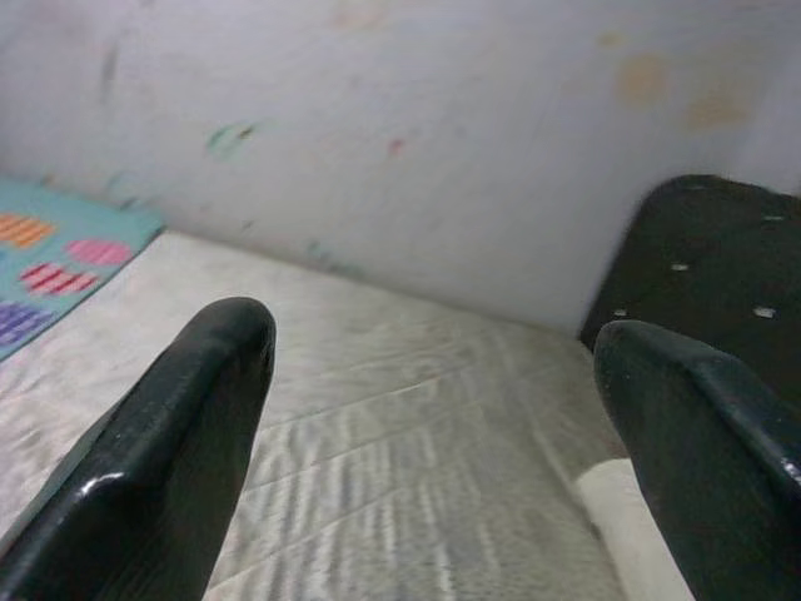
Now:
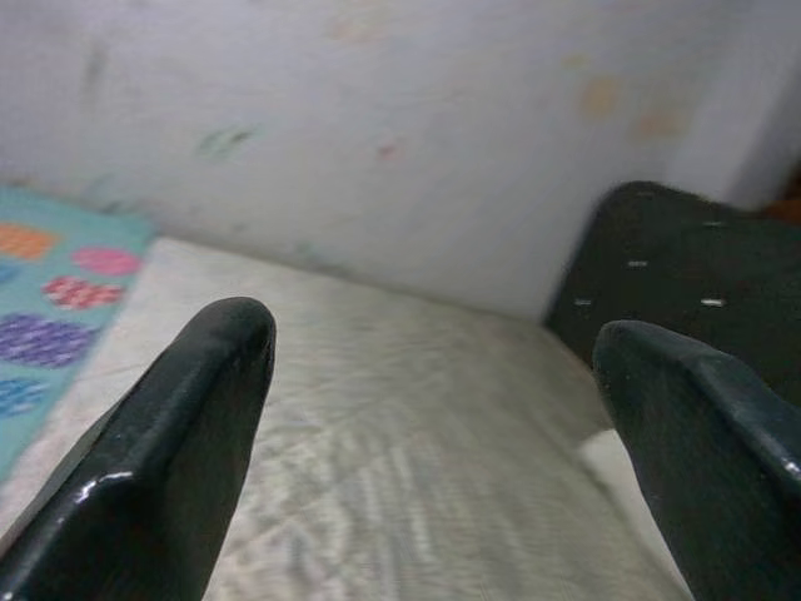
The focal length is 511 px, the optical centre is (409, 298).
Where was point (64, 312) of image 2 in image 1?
[31, 296]
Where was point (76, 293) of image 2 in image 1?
[51, 279]
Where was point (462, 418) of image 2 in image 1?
[437, 433]
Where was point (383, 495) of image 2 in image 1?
[301, 510]
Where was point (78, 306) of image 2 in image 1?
[47, 291]
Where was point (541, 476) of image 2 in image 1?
[517, 507]
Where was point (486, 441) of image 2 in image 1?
[458, 460]
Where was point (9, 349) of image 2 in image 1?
out of view
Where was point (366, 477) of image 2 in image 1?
[288, 488]
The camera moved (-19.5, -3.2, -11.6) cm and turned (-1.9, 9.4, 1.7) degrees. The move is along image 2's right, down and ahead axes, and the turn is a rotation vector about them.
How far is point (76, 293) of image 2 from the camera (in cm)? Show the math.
In image 1: (51, 279)
Lens distortion: small
With the camera's turn undone = (51, 279) rotated by (1.9, -9.4, -1.7) degrees = (-93, 272)
Parallax in x = -93 − 76 = -169 px
Pixels from centre = -93 − 409 = -502 px
Depth = (focal length × move right − pixels from centre × move ahead) ÷ parallax = (511 × (-19.5) − (-502) × (-11.6)) ÷ (-169) = (-9964.5 − 5823.2) ÷ (-169) = -15787.7 ÷ (-169) = 93.4 cm
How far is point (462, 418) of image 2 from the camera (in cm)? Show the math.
In image 1: (437, 433)
Lens distortion: small
With the camera's turn undone = (437, 433) rotated by (1.9, -9.4, -1.7) degrees = (357, 416)
Parallax in x = 357 − 462 = -105 px
Pixels from centre = 357 − 409 = -52 px
Depth = (focal length × move right − pixels from centre × move ahead) ÷ parallax = (511 × (-19.5) − (-52) × (-11.6)) ÷ (-105) = (-9964.5 − 603.2) ÷ (-105) = -10567.7 ÷ (-105) = 100.6 cm
